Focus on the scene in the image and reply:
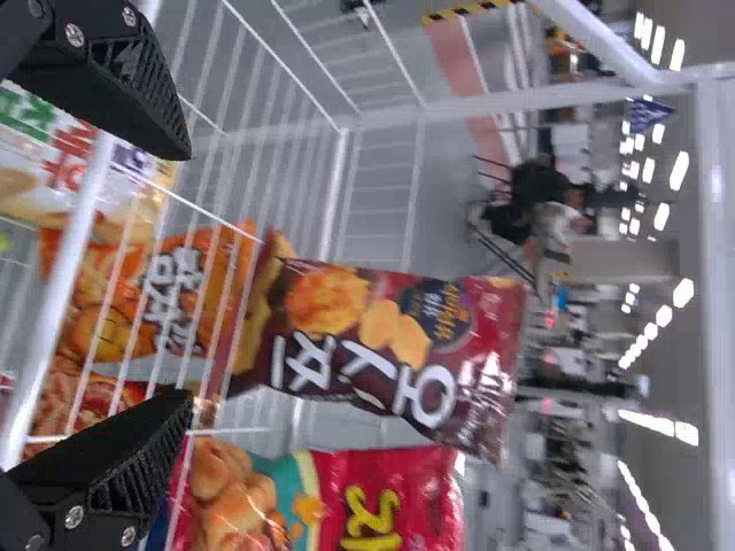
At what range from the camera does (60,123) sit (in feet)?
1.442

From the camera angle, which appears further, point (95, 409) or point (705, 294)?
point (95, 409)

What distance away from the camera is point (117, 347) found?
487mm

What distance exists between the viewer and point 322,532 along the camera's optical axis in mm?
346

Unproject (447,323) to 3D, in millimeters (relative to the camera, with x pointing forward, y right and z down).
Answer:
(366, 60, 41)

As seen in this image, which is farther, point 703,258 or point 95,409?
point 95,409

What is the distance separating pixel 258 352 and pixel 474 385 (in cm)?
17.4

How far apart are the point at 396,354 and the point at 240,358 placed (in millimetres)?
130

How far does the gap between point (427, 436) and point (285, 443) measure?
5.75 inches

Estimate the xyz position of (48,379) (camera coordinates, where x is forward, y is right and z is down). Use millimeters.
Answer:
(461, -333, 110)

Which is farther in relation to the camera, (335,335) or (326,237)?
(326,237)

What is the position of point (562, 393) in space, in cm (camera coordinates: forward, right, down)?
(387.5, 162.9, 103.9)

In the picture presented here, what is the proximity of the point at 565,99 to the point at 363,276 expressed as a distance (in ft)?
0.827

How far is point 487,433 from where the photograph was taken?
35.8 centimetres

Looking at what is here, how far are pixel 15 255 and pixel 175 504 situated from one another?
346 mm

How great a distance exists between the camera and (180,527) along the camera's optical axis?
1.072ft

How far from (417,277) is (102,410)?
0.341 metres

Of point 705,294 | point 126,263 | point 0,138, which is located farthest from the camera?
point 126,263

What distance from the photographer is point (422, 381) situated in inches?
13.88

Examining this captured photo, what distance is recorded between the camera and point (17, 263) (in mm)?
489

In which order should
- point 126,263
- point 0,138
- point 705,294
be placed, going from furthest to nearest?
1. point 126,263
2. point 0,138
3. point 705,294

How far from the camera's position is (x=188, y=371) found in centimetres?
50.2

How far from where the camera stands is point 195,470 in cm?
33.2
